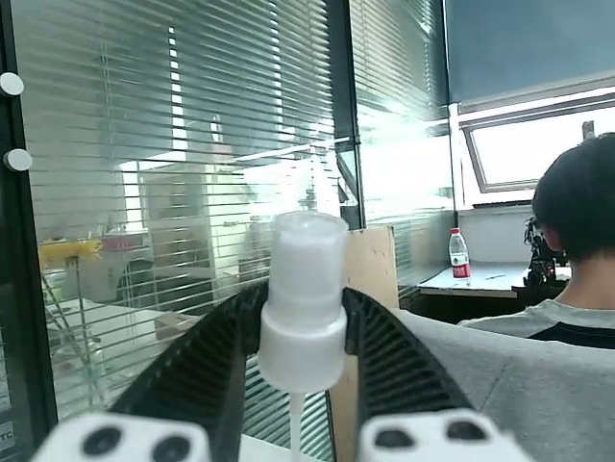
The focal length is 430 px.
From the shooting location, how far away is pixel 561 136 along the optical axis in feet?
7.245

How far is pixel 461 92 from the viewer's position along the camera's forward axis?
240.1 centimetres

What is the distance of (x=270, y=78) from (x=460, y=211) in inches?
64.96

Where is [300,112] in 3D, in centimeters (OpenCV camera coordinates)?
(-4.9, -35.8, 130.0)

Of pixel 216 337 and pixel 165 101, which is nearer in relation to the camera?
pixel 216 337

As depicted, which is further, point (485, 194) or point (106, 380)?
point (485, 194)

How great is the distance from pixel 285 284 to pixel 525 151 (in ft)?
8.183

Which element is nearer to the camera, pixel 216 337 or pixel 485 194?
pixel 216 337

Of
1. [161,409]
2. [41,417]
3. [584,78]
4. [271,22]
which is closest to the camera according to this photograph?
[161,409]

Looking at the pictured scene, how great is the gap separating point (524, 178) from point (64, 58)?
220.1 cm

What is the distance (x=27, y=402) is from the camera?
68.3cm

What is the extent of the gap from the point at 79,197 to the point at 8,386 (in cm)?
31.9

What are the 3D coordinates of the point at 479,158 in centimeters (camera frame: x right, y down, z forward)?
(90.8, -40.7, 241.6)

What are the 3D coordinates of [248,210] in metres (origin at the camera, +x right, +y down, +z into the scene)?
(-0.175, -0.054, 1.105)

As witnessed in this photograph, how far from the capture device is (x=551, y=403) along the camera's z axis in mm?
459

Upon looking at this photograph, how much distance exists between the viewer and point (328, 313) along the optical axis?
119 mm

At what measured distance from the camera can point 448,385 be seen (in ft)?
0.296

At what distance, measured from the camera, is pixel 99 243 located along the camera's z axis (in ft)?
2.607

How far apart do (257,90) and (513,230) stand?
1.776 meters

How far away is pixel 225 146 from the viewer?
1052 millimetres

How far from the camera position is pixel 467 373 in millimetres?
515

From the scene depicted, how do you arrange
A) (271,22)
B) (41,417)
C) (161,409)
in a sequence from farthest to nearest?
(271,22)
(41,417)
(161,409)

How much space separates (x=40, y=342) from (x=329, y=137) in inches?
39.15
